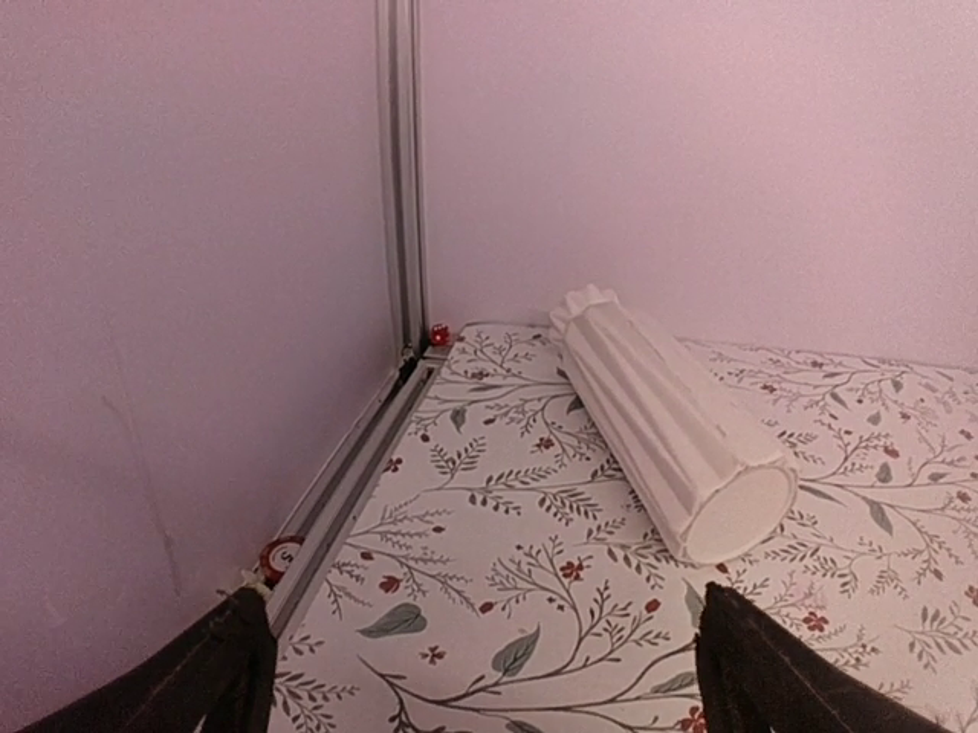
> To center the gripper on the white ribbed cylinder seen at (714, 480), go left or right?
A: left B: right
B
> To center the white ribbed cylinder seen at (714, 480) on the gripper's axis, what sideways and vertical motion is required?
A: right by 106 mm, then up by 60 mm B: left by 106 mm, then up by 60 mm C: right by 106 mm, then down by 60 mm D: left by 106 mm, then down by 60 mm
C
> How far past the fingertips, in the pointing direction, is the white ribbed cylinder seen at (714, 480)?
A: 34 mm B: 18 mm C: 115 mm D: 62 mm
C
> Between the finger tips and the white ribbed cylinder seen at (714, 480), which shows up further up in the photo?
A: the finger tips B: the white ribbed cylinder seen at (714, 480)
B
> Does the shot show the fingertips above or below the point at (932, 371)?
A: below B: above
A
